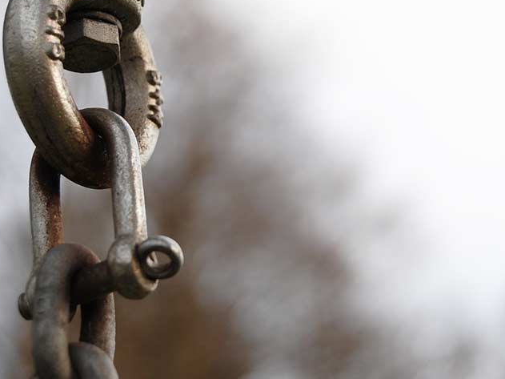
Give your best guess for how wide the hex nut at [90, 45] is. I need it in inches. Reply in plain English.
About 0.6 inches, judging by the image.
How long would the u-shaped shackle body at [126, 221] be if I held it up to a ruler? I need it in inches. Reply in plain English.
Probably 1.8 inches.
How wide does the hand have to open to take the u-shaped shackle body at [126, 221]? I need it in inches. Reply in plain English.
That'd be about 1.1 inches.
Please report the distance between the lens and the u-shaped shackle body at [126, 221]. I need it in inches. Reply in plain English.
Approximately 14.3 inches.
